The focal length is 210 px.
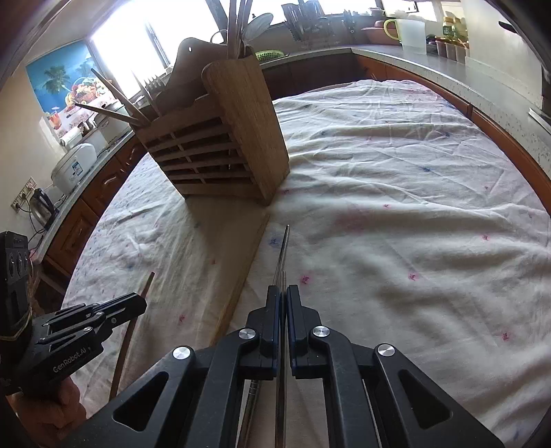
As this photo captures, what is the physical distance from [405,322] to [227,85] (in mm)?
185

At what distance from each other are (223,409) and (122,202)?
43.8 cm

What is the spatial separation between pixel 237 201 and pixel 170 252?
0.282ft

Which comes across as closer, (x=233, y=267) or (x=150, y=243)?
(x=233, y=267)

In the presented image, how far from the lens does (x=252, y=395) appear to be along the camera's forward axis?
0.302ft

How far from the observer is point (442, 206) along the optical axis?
12.9cm

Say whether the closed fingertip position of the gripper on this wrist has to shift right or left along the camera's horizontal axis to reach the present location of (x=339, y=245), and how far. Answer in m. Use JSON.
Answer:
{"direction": "right", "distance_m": 0.040}

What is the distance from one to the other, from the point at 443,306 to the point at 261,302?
116 millimetres

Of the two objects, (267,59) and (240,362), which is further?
(267,59)

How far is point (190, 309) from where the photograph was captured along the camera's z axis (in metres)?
0.15

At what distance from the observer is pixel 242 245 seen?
169 millimetres

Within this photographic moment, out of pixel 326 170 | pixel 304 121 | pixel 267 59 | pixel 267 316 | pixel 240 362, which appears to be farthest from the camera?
pixel 267 59

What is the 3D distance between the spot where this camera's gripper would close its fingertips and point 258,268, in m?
0.03

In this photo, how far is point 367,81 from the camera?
0.33m

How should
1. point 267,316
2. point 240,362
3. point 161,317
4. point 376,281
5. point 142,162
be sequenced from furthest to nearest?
1. point 142,162
2. point 161,317
3. point 376,281
4. point 267,316
5. point 240,362

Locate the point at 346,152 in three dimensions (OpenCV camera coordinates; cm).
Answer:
(7.0, -8.6, 20.1)

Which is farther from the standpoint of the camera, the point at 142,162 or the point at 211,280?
the point at 142,162

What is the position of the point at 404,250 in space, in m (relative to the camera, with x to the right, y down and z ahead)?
(0.083, 0.010, 0.123)

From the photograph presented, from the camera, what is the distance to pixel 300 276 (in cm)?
13.7

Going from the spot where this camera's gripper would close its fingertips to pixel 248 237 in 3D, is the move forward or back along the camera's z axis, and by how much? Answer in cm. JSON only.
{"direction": "forward", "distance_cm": 4.3}

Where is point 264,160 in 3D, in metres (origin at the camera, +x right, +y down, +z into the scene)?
(-0.013, -0.064, 0.172)

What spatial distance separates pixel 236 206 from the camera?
0.20 m

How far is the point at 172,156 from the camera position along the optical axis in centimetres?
18.4

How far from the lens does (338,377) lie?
50 millimetres

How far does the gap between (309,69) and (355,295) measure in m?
1.11

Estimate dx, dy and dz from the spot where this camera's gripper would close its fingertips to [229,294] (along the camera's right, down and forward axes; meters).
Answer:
(-0.037, 0.005, 0.015)

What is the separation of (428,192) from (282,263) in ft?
0.44
